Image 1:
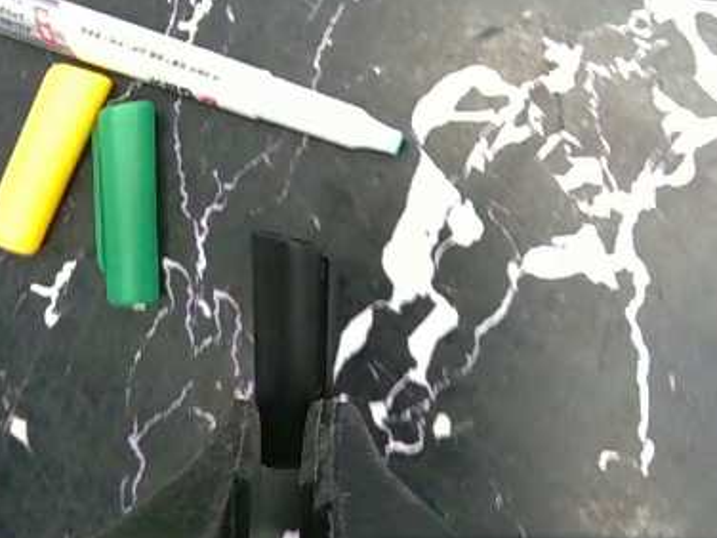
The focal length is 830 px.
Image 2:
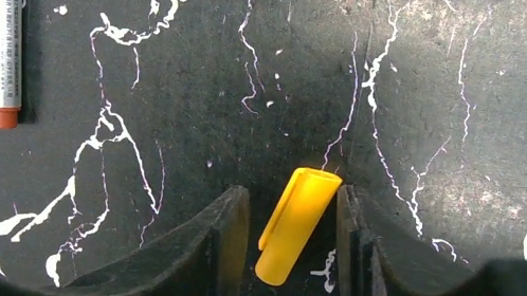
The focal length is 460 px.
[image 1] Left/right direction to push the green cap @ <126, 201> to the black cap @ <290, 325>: right.
